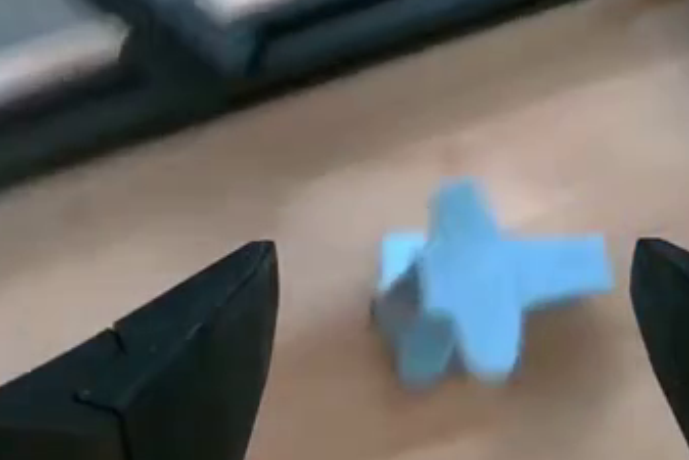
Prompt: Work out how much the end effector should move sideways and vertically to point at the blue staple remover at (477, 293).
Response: Shift it 0.003 meters right and 0.011 meters down.

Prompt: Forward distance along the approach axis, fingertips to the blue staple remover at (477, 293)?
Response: 0.008 meters in the pointing direction.

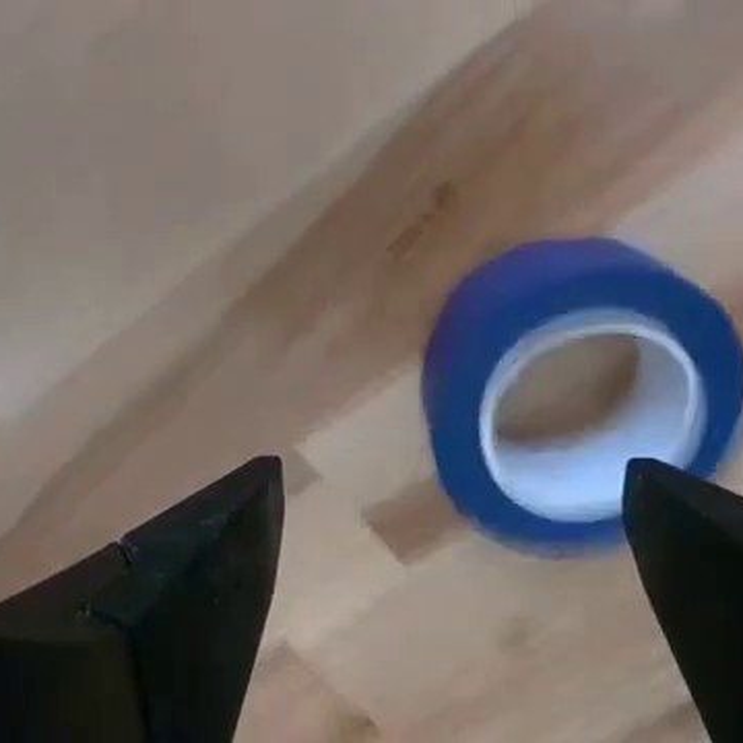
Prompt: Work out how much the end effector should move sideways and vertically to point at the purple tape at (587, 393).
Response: Shift it 0.034 meters right and 0.001 meters up.

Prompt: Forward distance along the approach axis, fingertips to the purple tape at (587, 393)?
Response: 0.043 meters in the pointing direction.

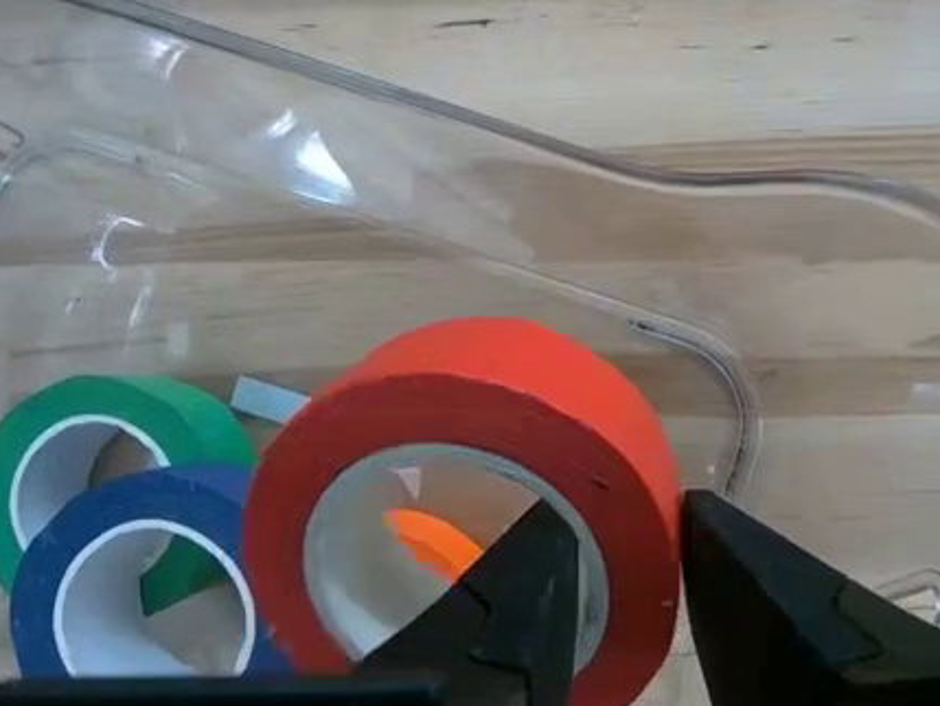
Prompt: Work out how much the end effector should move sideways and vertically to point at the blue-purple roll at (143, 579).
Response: Shift it 0.114 meters left and 0.046 meters down.

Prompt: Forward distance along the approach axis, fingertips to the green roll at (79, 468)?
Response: 0.074 meters in the pointing direction.

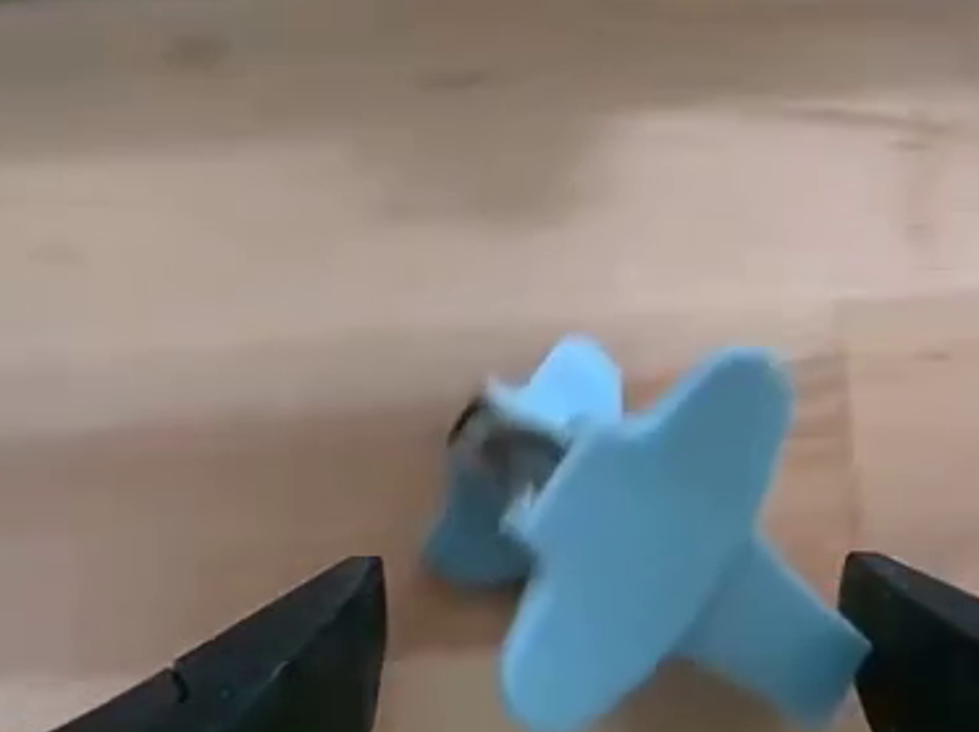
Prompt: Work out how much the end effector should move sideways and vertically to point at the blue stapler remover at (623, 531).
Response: Shift it 0.003 meters left and 0.017 meters up.

